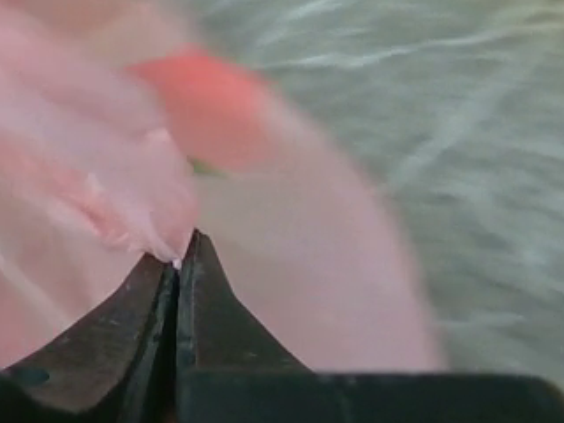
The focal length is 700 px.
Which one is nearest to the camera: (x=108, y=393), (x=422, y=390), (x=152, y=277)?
(x=422, y=390)

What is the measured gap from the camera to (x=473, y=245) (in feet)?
1.129

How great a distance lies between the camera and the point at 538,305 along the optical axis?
335mm

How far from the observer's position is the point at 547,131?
14.07 inches

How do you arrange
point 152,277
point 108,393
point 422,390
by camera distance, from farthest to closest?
point 152,277
point 108,393
point 422,390

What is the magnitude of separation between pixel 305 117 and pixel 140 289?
0.270 meters

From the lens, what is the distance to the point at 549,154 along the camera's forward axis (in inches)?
13.94

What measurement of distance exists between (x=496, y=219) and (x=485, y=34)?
0.102 meters

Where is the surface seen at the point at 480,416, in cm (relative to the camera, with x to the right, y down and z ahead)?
(0.9, 1.0, 3.4)

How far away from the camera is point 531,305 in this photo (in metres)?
0.335

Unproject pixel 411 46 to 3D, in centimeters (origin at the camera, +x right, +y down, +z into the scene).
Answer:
(6.9, -8.9, 37.6)

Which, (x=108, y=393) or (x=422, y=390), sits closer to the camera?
(x=422, y=390)

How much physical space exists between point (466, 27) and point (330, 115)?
0.088 m

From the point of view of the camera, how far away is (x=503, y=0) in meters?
0.379

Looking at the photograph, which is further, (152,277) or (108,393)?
(152,277)

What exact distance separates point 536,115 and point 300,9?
13.6 centimetres

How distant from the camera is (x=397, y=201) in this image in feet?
1.156

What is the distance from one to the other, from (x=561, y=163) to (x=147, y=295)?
29.4 cm

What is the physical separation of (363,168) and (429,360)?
0.098 m

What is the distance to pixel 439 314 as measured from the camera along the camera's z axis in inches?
13.24

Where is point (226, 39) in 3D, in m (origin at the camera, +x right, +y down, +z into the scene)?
(-0.032, -0.097, 0.385)

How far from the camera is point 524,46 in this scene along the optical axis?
0.371 meters
